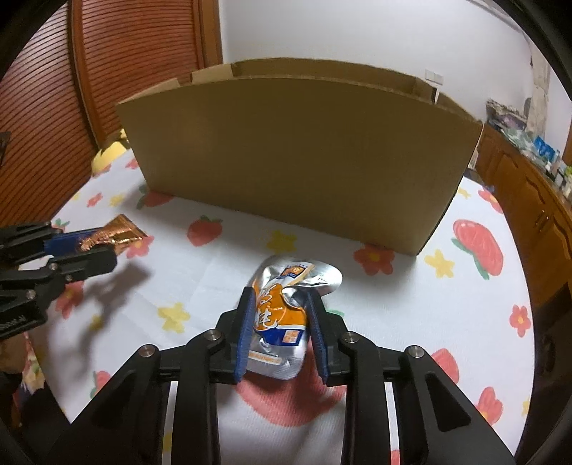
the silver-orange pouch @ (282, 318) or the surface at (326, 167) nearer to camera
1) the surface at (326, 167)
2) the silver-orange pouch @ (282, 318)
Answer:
2)
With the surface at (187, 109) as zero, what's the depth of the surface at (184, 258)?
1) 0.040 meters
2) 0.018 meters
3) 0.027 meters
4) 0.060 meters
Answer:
1)
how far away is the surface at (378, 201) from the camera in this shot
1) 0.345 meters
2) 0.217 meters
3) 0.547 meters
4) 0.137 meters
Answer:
4)
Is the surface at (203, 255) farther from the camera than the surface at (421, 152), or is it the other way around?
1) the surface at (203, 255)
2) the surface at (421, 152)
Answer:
1)
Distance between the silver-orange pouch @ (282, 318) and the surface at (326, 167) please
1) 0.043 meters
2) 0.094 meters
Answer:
2)
